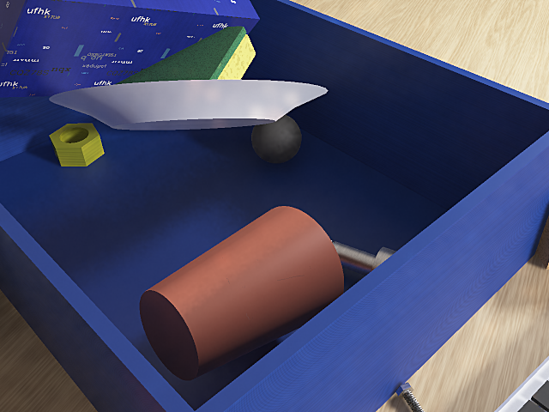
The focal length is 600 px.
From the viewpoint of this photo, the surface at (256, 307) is 31 cm away.
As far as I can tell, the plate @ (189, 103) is 39 cm from the camera.
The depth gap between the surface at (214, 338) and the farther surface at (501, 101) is 10 cm.
